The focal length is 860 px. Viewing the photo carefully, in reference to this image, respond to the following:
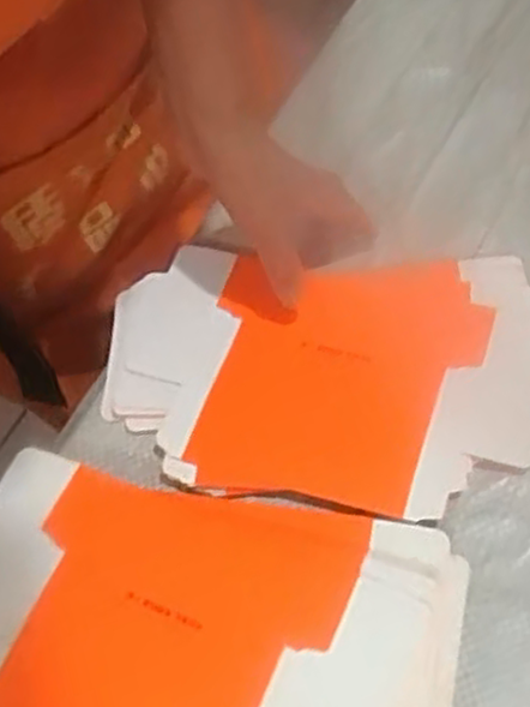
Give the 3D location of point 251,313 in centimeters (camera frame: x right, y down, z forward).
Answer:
(-0.8, -2.5, 53.1)

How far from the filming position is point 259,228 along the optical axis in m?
0.47

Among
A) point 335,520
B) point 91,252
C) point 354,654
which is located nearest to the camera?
point 354,654

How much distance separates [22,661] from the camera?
1.436 feet

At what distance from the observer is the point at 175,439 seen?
50.0 cm

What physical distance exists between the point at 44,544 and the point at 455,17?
1.682 ft

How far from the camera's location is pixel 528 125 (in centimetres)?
60.6

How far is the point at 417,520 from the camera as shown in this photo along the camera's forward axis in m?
0.45

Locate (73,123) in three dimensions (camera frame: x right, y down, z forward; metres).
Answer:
(-0.108, -0.132, 0.495)

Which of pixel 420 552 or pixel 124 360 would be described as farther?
pixel 124 360

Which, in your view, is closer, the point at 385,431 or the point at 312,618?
the point at 312,618

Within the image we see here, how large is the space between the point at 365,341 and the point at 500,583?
0.520 feet

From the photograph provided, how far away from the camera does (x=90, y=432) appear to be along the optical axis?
20.71 inches

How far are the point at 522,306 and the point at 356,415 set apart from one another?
0.12 m

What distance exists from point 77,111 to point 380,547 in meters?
0.29

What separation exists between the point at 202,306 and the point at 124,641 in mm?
204

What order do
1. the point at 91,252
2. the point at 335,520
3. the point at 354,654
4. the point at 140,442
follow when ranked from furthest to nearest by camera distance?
the point at 91,252 → the point at 140,442 → the point at 335,520 → the point at 354,654

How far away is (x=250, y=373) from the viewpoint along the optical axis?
51.4cm

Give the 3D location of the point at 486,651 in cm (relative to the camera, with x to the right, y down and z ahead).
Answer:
(10.9, 14.6, 42.1)

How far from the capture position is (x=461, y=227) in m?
0.57

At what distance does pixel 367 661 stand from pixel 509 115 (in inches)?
15.91

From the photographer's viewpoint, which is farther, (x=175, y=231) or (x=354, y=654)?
(x=175, y=231)

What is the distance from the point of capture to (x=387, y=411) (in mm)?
483
